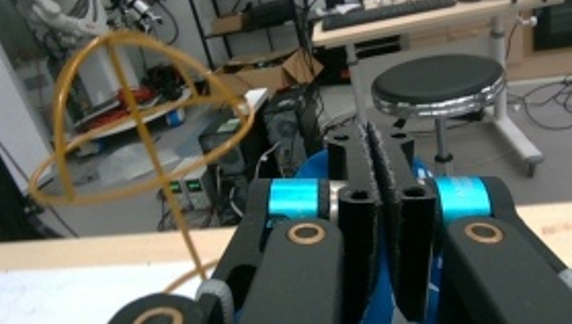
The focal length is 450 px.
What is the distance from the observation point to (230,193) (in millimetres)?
1778

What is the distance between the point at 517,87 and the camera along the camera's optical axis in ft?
7.38

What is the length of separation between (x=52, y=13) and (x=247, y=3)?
1303mm

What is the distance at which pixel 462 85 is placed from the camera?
967 mm

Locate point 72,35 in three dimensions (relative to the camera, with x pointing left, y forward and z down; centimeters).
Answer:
(124.8, 268.6, -74.5)

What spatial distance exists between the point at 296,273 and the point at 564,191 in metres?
1.66

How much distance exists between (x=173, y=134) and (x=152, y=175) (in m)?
0.58

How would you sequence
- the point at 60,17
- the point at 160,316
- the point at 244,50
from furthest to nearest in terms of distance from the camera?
the point at 244,50 → the point at 60,17 → the point at 160,316

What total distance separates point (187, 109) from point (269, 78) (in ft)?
3.02

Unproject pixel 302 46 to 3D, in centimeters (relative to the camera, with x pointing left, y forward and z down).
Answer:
(-11.4, 296.1, -77.7)

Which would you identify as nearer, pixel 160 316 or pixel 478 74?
pixel 160 316

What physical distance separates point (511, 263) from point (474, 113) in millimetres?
2147

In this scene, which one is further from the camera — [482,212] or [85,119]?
[85,119]

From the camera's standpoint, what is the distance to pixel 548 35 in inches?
87.43

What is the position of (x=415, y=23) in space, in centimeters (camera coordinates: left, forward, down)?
(-39.3, 131.0, -42.0)

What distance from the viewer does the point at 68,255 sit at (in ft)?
1.93

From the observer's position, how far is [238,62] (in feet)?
9.79

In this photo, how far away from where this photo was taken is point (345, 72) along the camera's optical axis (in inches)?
115.47

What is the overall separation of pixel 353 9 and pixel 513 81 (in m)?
1.25

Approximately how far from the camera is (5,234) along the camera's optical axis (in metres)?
1.44

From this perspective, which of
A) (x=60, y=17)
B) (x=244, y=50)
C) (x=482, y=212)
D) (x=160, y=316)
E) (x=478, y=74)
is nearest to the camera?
(x=160, y=316)

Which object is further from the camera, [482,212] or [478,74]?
[478,74]

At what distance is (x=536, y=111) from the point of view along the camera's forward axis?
6.477 ft
